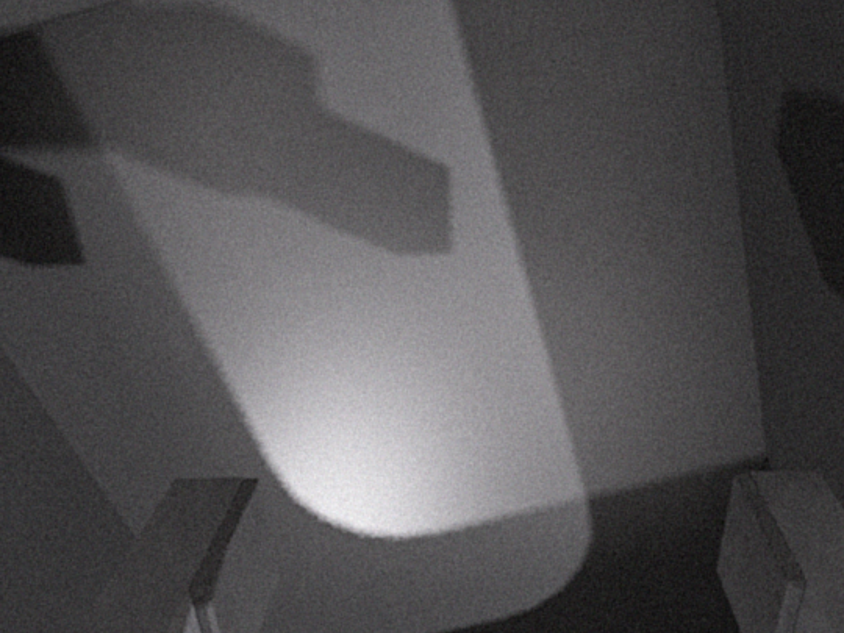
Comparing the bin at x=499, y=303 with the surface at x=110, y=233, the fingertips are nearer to the bin.
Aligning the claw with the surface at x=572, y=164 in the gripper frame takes 16 mm to the right and 34 mm up.
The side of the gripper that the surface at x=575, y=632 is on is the right.
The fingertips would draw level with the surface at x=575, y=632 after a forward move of 70 mm.
